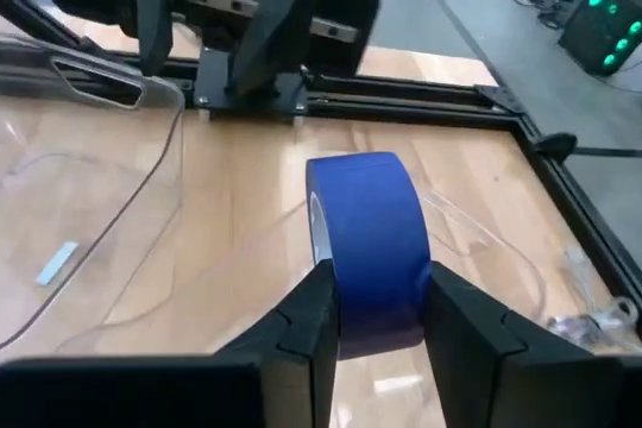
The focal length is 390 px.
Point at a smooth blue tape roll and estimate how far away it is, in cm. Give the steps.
Position in the image: (364, 208)
Edges: (355, 155), (387, 349)
Size in the image = √((387 - 355)² + (349 - 155)²) = 197 px
Real size ≈ 5.8 cm
Depth = focal length · real size / size in the image = 390 · 5.8 / 197 = 11.5 cm
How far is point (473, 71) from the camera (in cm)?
62.5
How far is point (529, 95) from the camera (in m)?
2.49
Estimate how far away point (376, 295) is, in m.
0.10
